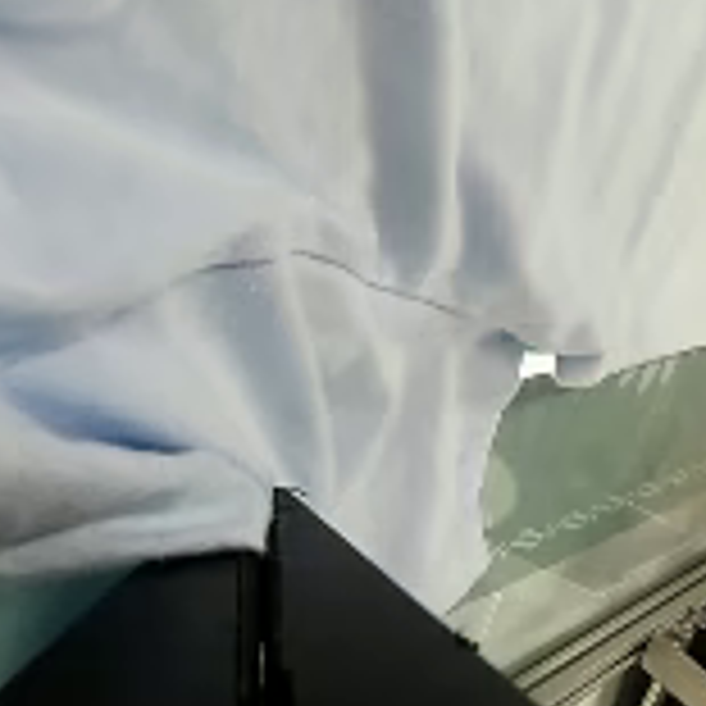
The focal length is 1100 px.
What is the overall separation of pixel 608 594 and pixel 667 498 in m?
0.049

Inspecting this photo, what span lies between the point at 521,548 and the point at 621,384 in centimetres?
6.6

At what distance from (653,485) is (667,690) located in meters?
0.145

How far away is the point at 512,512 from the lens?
1.174 ft

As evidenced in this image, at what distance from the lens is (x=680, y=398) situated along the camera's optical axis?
44.1 centimetres

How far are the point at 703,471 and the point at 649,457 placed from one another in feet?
0.280

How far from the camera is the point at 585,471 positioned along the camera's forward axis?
392mm

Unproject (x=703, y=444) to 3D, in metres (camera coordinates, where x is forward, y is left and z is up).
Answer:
(0.494, -0.154, -0.040)

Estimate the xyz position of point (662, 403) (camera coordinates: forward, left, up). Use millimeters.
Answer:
(425, -117, -19)

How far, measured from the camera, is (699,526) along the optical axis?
55.1cm

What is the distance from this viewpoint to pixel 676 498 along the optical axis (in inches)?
19.73

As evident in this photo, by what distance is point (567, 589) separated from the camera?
43.9cm

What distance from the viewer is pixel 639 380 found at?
0.394 m

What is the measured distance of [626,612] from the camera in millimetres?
510

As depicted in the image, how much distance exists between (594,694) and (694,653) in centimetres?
10.1

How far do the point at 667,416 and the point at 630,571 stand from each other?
91mm

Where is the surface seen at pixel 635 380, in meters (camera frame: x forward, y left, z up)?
(0.389, -0.098, -0.010)

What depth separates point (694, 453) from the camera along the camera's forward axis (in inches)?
19.27
